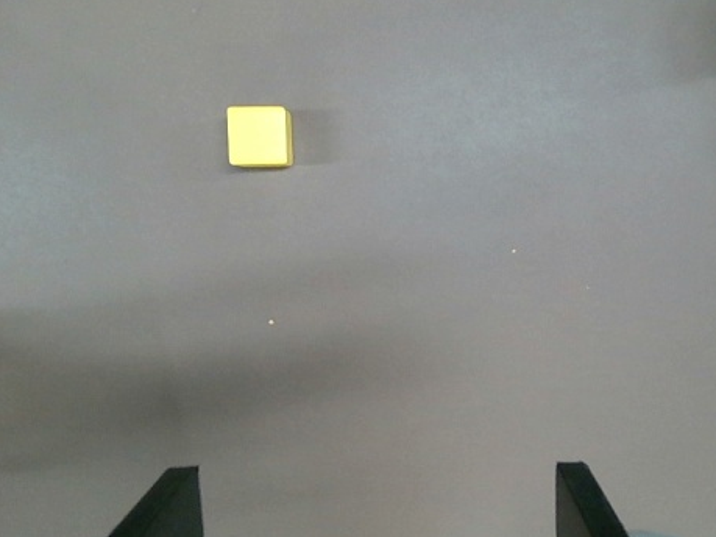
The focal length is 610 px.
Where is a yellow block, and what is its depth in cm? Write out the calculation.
Location: (261, 131)
Edges: (228, 136), (290, 136)
Apparent span = 290 - 228 = 62 px
Actual span ~ 5.4 cm
Distance = focal length * actual span / apparent span = 610 * 5.4 / 62 = 53.1 cm
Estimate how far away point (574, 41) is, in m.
0.564
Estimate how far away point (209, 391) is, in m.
0.598
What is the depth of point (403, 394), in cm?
60.3
